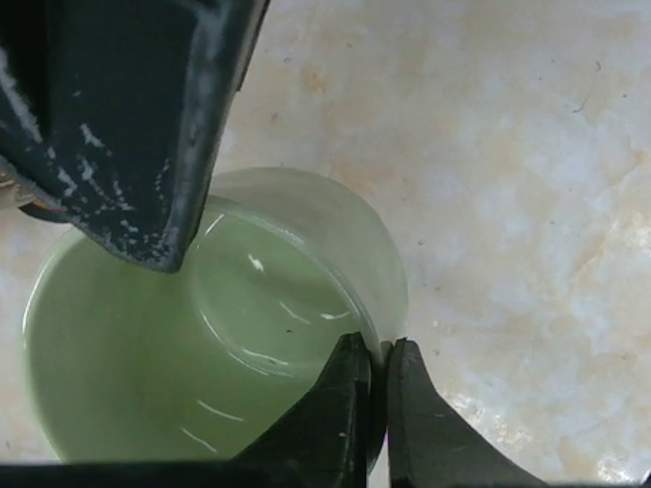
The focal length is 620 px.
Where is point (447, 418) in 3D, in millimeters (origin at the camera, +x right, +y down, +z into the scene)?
(19, 27, 92)

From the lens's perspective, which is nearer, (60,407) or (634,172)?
(60,407)

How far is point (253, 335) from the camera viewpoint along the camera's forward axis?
19.5cm

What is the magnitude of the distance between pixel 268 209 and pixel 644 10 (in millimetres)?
185

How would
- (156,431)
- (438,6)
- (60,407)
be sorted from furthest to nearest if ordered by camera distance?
(438,6) → (156,431) → (60,407)

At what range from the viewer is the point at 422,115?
272mm

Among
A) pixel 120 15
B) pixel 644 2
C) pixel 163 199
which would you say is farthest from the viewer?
pixel 644 2

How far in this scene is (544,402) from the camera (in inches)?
10.65

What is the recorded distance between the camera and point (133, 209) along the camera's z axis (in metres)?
0.096

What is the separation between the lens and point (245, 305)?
0.195 meters

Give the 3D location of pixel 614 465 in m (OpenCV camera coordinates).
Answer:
(0.130, 0.100, 0.263)

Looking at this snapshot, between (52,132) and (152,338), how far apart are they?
0.105 m

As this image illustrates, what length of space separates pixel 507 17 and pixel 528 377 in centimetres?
15.5

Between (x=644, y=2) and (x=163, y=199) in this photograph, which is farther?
(x=644, y=2)

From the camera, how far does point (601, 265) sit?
0.828 ft

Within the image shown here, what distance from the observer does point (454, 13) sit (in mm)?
260

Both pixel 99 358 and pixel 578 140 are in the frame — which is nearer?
pixel 99 358

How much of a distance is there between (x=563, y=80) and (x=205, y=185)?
8.04 inches

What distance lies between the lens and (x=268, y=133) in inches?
11.87

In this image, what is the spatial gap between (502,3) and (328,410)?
21.2 centimetres

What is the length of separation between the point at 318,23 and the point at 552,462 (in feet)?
0.747

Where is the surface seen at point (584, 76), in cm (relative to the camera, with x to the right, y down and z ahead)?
(10.4, -6.7, 24.4)

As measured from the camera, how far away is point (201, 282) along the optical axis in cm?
19.5
